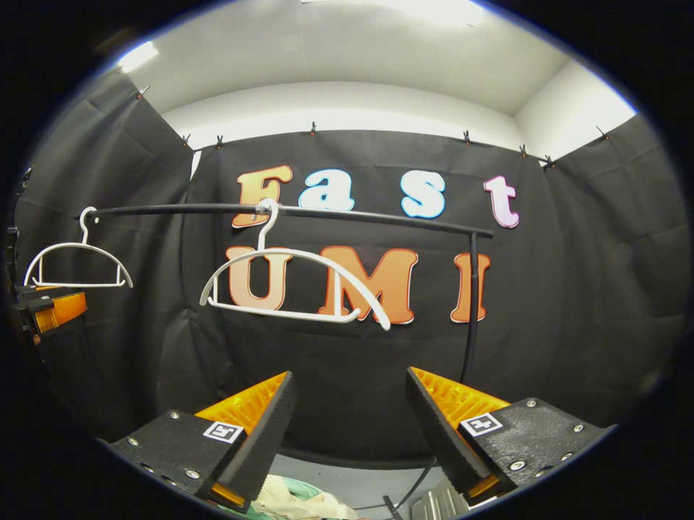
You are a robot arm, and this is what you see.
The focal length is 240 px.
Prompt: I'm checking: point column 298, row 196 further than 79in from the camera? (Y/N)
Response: N

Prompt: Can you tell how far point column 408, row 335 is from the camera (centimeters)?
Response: ~84.9cm

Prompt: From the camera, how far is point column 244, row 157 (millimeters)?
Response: ~1097mm

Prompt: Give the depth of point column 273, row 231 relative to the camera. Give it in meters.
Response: ~0.982m

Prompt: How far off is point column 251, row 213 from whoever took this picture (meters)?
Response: ~0.355m

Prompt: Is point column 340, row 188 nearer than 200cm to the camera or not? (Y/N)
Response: Y

